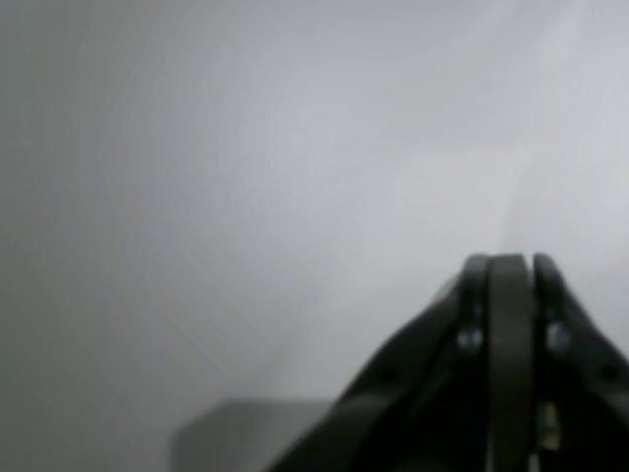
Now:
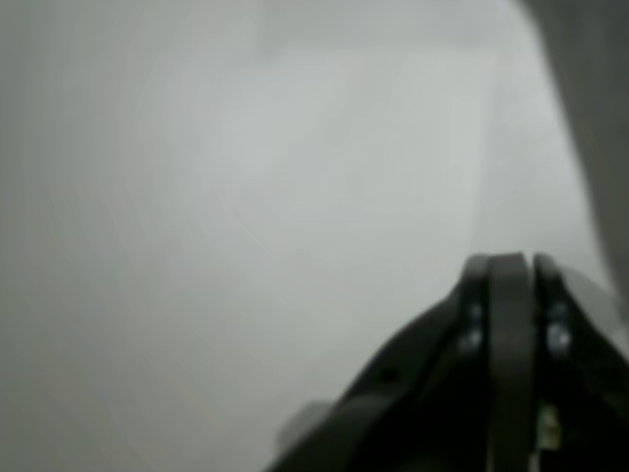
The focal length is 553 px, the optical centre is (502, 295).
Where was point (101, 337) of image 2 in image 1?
hidden
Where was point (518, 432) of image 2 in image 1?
on the gripper
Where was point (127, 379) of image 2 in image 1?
hidden
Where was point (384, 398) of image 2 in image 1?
on the gripper
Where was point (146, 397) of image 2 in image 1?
out of view
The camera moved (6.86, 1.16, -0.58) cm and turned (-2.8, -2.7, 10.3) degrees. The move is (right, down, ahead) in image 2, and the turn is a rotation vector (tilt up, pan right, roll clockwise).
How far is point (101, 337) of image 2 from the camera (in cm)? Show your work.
In image 1: hidden, so can't triangulate
Depth ≈ 12.2 cm
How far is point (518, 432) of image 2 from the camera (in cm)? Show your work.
In image 1: it moves with the camera, so can't triangulate
Depth ≈ 9.5 cm
